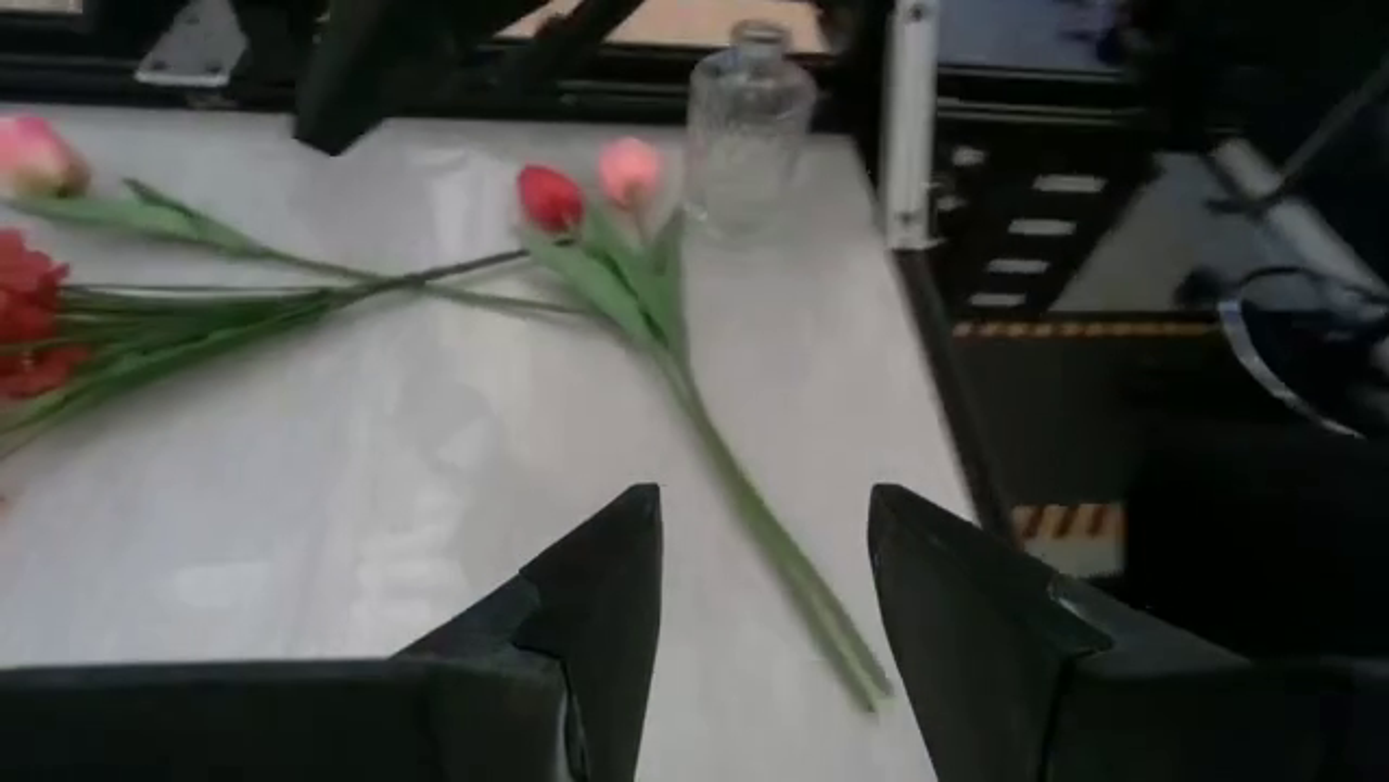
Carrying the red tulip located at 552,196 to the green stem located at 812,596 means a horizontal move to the right in the frame.
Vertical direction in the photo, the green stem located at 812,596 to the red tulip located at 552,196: up.
